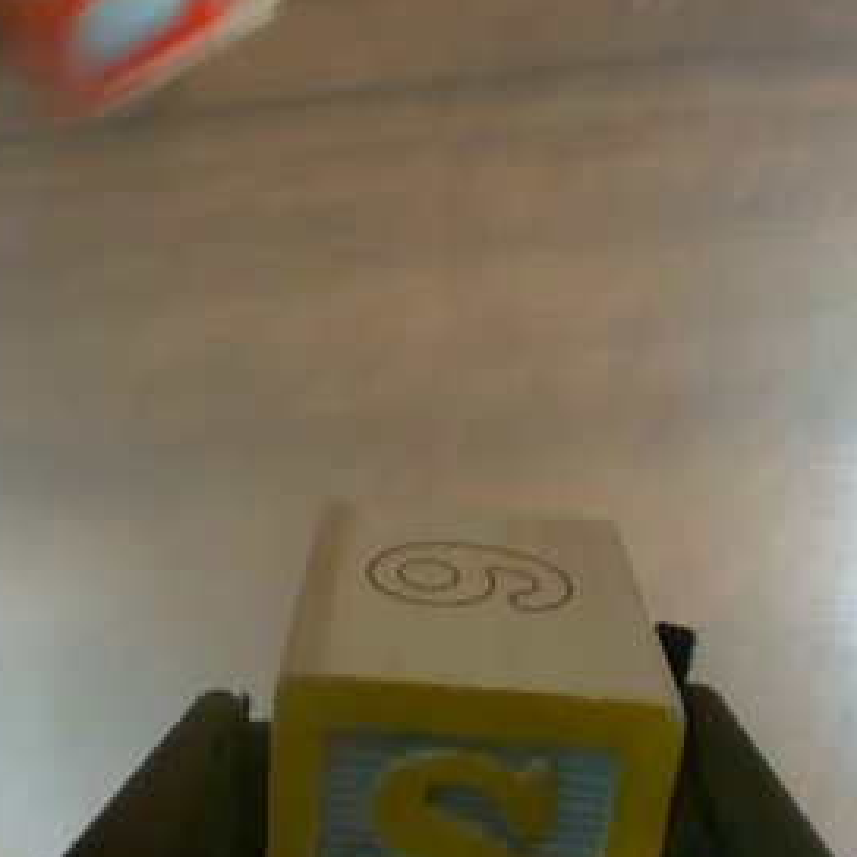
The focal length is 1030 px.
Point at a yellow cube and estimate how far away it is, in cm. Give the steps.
Pixel: (480, 723)
Edges: (276, 726), (682, 741)
Size in the image = √((682 - 276)² + (741 - 726)²) = 406 px
True size ≈ 2.9 cm
Distance from the camera = focal length × true size / size in the image = 1030 × 2.9 / 406 = 7.4 cm
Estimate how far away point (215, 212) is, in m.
0.187
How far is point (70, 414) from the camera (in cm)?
21.0
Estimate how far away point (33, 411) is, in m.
0.210
